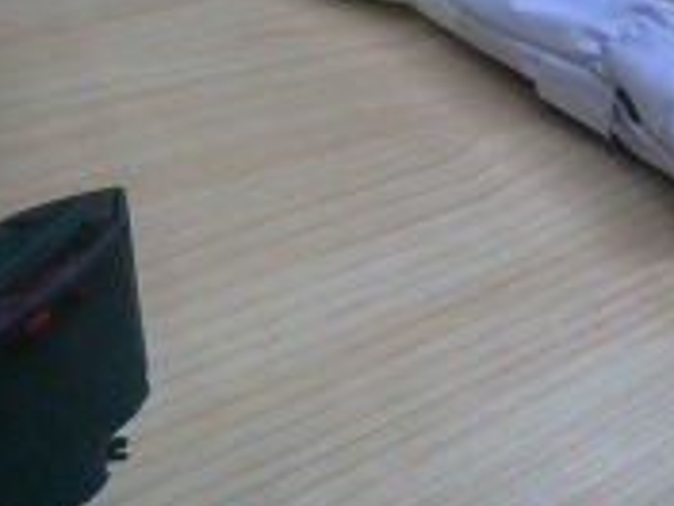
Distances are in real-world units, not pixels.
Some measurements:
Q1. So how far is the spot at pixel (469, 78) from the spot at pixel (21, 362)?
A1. Best guess: 20.5 centimetres.

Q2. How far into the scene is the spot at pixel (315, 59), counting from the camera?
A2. The camera is 27.1 centimetres from the spot at pixel (315, 59).

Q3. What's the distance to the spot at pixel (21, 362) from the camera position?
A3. I'd say 7.2 centimetres.

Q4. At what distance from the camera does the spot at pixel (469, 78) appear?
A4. Depth: 25.5 centimetres.

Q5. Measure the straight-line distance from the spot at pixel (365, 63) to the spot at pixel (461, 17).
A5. They're about 3.4 centimetres apart.

